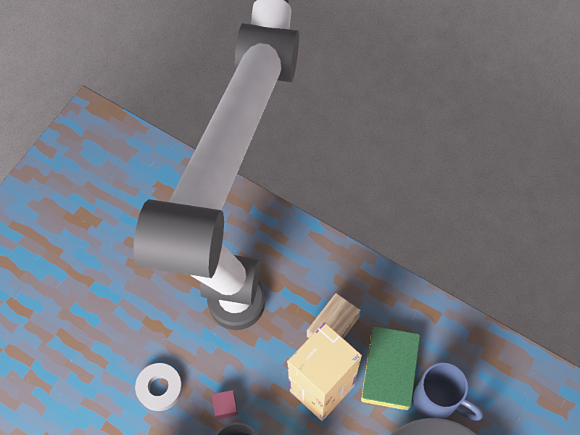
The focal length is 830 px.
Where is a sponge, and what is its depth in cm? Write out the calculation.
Location: (391, 367)
Edge pixels: (385, 405), (397, 330)
Span in the image = √((397 - 385)² + (405 - 330)²) = 76 px
True span ≈ 11.7 cm
Depth = focal length · true span / span in the image = 830 · 11.7 / 76 = 127.8 cm
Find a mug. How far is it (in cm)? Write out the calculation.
Location: (444, 393)
Edge pixels: (447, 417), (449, 363)
Span in the image = √((449 - 447)² + (417 - 363)²) = 54 px
True span ≈ 8.0 cm
Depth = focal length · true span / span in the image = 830 · 8.0 / 54 = 123.0 cm
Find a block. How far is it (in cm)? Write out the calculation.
Location: (336, 316)
Edge pixels: (320, 313), (347, 333)
Span in the image = √((347 - 320)² + (333 - 313)²) = 34 px
True span ≈ 5.1 cm
Depth = focal length · true span / span in the image = 830 · 5.1 / 34 = 124.5 cm
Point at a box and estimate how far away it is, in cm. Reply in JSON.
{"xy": [323, 370], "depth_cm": 108.4}
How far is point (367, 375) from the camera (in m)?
1.252
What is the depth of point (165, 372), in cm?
127.2
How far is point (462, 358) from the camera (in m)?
1.291
